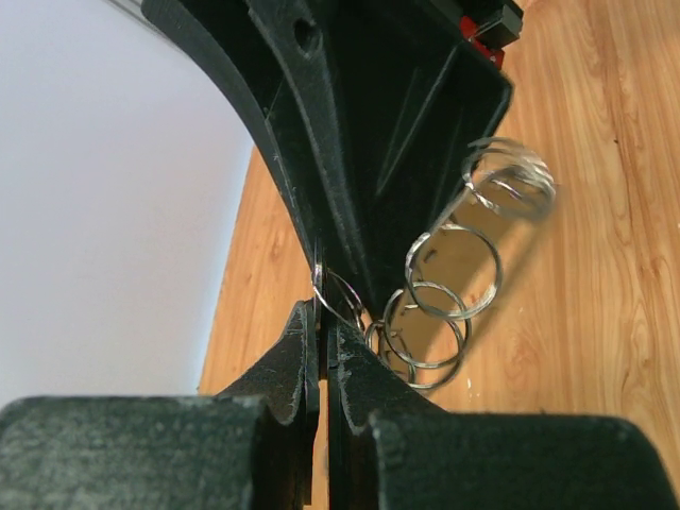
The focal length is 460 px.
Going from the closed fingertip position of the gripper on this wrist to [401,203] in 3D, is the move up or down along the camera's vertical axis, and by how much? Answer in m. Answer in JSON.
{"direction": "up", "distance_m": 0.033}

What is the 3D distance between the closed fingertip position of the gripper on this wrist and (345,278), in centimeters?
2.6

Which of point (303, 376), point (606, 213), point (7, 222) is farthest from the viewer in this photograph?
point (7, 222)

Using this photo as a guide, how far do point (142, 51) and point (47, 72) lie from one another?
184mm

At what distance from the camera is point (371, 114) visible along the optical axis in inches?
4.79

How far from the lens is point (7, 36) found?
67.9 centimetres

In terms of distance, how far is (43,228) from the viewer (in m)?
0.656

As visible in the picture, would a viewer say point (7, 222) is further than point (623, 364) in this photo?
Yes

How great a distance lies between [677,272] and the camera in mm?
327

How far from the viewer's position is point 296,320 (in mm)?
124

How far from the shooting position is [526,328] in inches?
15.36

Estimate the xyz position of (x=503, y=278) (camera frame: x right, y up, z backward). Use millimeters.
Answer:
(146, -22, -417)

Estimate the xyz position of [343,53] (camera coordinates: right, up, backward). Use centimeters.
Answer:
(0.1, 5.1, -11.7)

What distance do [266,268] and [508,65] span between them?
1.438 feet

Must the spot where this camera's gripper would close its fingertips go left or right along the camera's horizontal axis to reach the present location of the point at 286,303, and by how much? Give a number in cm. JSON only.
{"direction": "left", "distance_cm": 7.2}

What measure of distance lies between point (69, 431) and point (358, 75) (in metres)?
0.109

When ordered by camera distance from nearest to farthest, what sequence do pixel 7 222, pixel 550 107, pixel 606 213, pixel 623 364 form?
1. pixel 623 364
2. pixel 606 213
3. pixel 550 107
4. pixel 7 222

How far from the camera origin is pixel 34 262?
639 millimetres

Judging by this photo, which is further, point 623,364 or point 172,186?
point 172,186

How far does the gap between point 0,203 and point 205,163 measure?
35.1 cm

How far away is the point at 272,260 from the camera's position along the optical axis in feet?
2.372

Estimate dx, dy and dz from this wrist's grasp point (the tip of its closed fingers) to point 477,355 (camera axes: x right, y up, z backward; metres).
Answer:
(0.129, -0.071, -0.264)

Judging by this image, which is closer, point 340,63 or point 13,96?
point 340,63

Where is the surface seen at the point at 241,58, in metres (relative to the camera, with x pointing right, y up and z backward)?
(-0.029, 0.059, -0.137)

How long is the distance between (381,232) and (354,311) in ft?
0.074

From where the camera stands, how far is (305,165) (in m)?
0.136

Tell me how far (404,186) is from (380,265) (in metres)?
0.023
